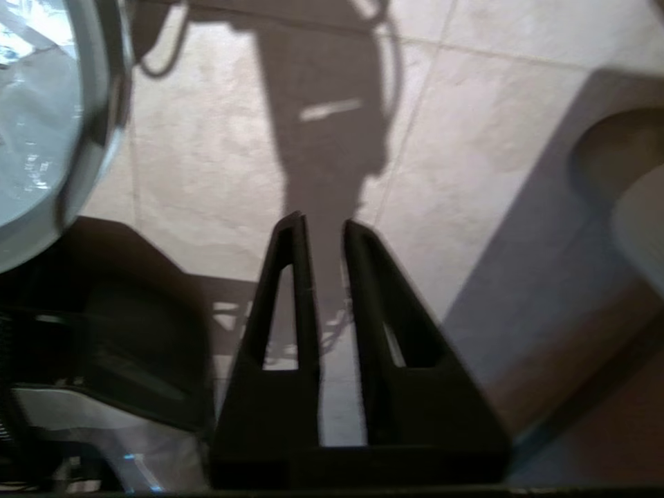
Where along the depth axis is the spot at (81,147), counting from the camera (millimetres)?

198 millimetres.

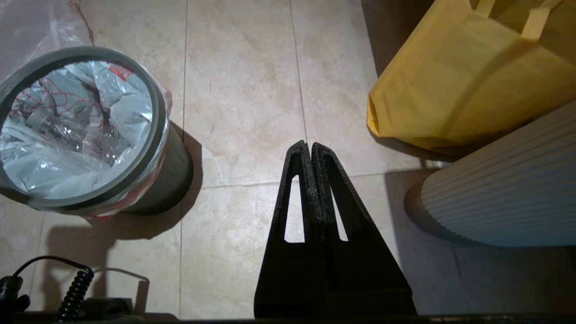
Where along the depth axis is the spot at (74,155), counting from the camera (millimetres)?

467 millimetres.

